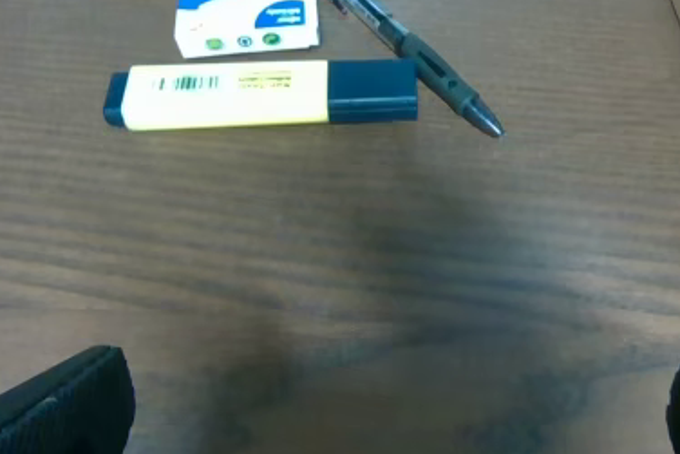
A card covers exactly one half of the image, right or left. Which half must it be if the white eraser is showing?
right
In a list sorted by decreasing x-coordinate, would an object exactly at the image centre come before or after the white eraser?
before
